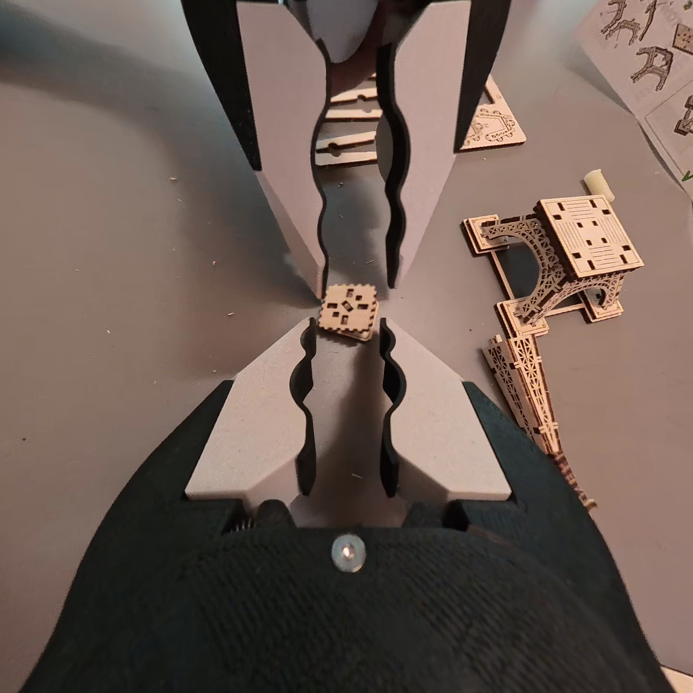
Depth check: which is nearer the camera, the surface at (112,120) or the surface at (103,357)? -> The surface at (103,357)
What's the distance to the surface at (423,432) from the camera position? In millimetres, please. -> 76 millimetres
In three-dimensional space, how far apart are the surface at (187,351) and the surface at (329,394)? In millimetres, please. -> 72 millimetres
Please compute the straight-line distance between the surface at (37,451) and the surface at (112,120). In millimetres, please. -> 182 millimetres
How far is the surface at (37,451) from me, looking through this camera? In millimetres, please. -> 122 millimetres
